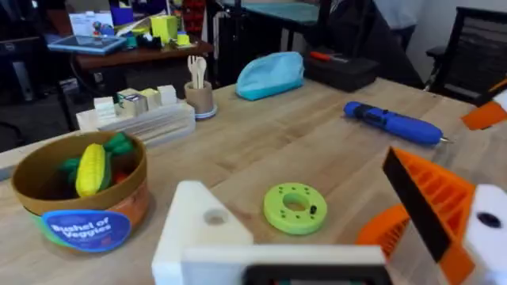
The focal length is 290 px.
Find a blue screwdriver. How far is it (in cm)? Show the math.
Location: (409, 127)
Edge pixels: (393, 134), (400, 114)
Size in pixels = √((400 - 393)² + (134 - 114)²) = 21 px
Physical size ≈ 4.3 cm
Depth = focal length × physical size / size in pixels = 290 × 4.3 / 21 = 59.4 cm
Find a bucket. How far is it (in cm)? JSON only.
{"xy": [89, 224], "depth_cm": 30.0}
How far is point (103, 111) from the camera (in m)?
0.509
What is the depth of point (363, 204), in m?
0.437
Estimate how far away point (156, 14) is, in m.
1.602
